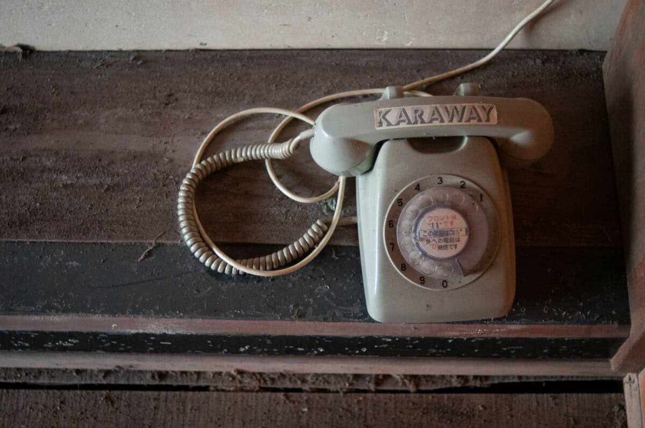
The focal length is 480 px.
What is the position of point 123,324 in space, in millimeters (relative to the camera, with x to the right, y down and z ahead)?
(-310, 172, 743)

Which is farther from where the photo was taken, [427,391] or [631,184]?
[427,391]

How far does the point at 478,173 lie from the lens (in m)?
0.64

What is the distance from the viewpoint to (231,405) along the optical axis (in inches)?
34.6

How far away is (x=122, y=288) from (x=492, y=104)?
24.1 inches

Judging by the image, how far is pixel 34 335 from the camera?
78 centimetres

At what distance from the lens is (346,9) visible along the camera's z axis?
0.88 metres

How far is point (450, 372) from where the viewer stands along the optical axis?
0.88 meters

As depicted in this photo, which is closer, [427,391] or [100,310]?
[100,310]

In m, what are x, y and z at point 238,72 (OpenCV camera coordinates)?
(-0.15, -0.25, 0.86)

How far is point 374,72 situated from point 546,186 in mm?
349

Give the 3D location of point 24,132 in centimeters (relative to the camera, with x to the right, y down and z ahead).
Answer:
(-52, -14, 84)

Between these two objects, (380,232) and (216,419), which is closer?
(380,232)

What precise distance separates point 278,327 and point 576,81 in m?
0.66

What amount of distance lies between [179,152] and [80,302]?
288 mm

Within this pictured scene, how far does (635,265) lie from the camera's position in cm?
71

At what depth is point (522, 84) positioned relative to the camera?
84 centimetres

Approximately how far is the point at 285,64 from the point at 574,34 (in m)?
0.53

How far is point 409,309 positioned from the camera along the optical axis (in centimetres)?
63

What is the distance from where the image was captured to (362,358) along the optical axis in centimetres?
86

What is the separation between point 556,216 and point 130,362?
2.56 ft
